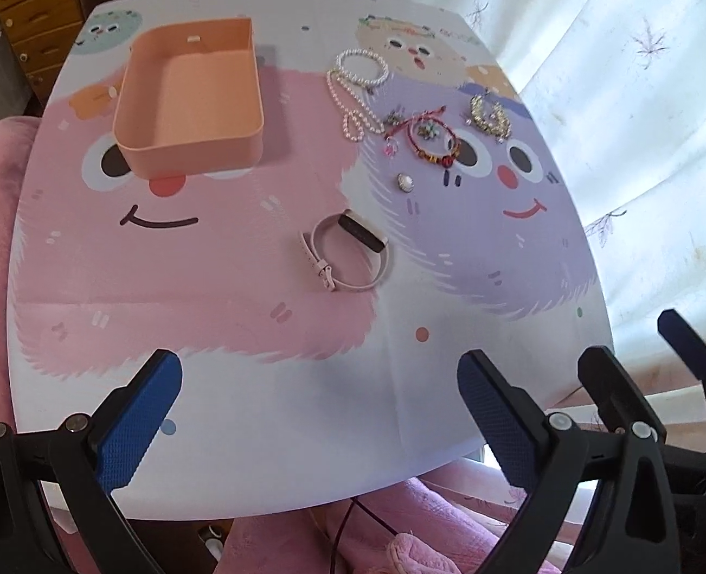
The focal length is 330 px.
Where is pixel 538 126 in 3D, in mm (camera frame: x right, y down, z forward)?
(300, -241, 422)

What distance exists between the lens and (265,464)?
0.725 feet

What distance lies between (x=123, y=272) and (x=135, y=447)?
19.9cm

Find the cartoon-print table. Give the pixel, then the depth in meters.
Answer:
(275, 371), 0.240 meters

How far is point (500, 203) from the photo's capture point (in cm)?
34.7

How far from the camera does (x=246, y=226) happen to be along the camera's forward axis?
259 millimetres

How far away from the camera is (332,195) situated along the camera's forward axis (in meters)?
0.288

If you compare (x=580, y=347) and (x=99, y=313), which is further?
(x=580, y=347)

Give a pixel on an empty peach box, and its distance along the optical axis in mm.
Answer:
(192, 96), 269 mm

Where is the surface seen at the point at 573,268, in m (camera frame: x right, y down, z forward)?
(0.288, -0.016, 0.363)

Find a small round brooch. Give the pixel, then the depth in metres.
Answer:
(405, 182), 0.305 metres

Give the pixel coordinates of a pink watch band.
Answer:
(349, 256)

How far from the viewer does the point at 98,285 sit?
0.691 ft

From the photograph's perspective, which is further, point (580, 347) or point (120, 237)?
point (580, 347)

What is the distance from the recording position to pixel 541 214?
0.366 meters

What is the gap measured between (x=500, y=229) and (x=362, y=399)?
22.9 cm

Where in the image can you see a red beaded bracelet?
(430, 142)

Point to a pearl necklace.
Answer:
[363, 108]

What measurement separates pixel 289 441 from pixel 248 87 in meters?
0.336

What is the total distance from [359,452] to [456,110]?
39.6 centimetres

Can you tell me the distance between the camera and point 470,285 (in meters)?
0.307

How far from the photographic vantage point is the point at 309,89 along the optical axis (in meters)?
0.313

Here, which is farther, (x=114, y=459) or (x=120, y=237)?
(x=120, y=237)
